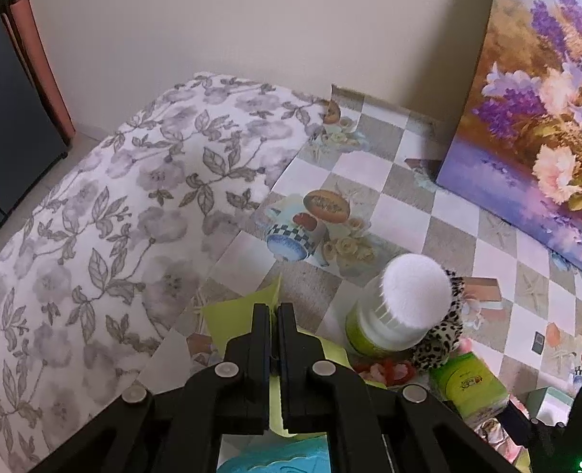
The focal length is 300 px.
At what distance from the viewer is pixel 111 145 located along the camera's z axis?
387mm

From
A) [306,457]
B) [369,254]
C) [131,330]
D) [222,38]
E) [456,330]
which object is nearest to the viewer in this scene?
[306,457]

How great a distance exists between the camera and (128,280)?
0.27 m

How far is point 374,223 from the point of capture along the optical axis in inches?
12.32

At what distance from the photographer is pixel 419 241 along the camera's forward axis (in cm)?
30.2

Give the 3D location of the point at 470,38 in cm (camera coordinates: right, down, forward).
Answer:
(24.9, -26.3, 27.1)

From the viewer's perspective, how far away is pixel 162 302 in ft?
0.85

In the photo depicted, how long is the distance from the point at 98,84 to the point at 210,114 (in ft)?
2.17

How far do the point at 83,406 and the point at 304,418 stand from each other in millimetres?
265

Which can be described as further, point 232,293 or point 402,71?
point 402,71

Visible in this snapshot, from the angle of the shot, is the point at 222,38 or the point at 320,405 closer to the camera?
the point at 320,405

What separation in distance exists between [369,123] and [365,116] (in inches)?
0.48

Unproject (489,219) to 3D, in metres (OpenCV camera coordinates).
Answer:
(0.261, -0.022, 0.320)

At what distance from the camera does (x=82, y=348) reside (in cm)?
22.6

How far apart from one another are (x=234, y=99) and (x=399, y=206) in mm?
314

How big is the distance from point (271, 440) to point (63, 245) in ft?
1.08

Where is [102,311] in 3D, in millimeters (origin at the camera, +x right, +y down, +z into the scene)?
(-192, 78, 249)

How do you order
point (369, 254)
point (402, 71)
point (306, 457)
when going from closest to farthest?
point (306, 457)
point (369, 254)
point (402, 71)

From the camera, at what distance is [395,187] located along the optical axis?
34.2cm

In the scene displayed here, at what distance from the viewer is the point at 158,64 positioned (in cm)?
56.2

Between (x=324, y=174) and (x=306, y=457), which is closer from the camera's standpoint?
(x=306, y=457)

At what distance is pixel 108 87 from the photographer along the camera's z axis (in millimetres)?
711
